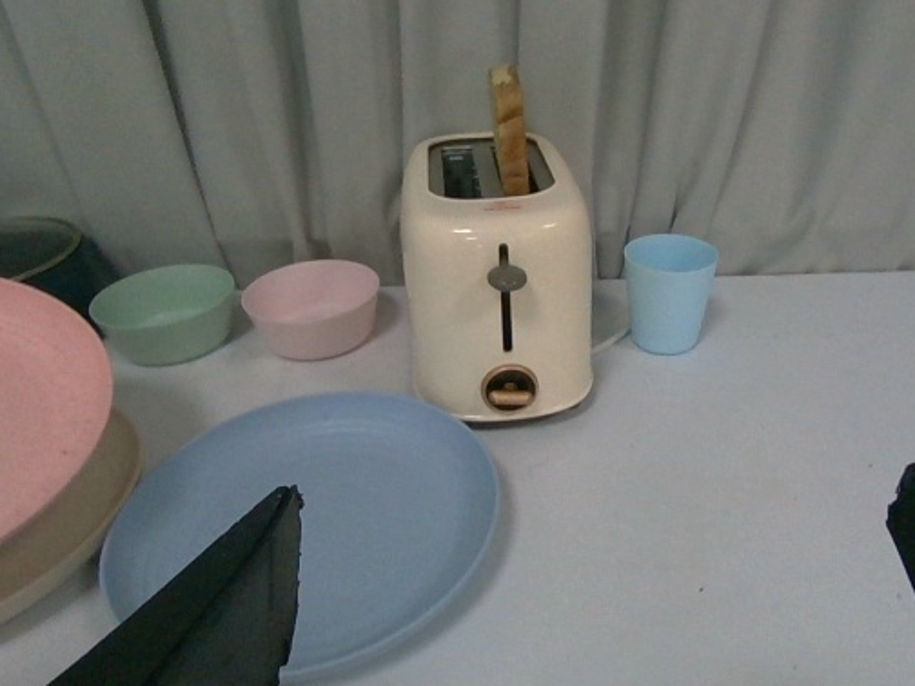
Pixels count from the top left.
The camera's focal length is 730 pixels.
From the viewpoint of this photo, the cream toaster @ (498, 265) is 18.2 inches away.
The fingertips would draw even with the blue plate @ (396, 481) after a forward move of 11.4 inches.
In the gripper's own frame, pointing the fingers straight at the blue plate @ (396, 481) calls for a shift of 3.3 inches left and 10.2 inches down.
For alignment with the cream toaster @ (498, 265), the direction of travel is left.
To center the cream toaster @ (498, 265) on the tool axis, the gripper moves 0.6 inches left and 5.0 inches down.
